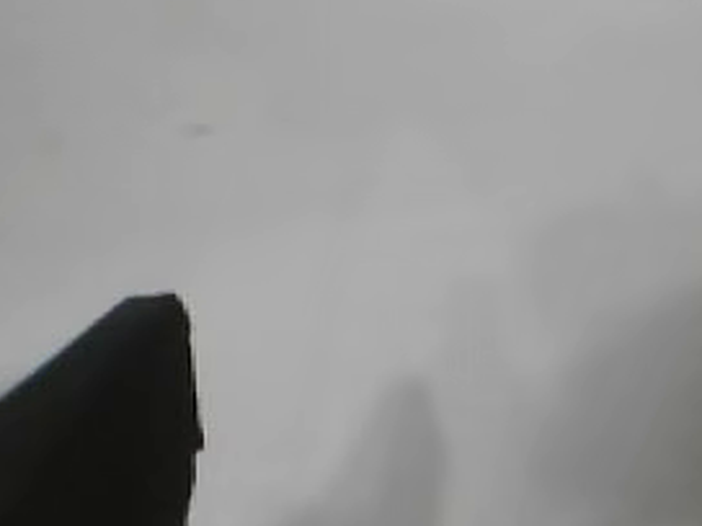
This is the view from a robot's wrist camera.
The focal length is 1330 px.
Seen from the camera, the spot at pixel column 3, row 452 lies at a depth of ten centimetres.
Seen from the camera, the spot at pixel column 94, row 388 lies at a depth of eleven centimetres.
Seen from the camera, the spot at pixel column 357, row 284 lies at a depth of twenty-eight centimetres.
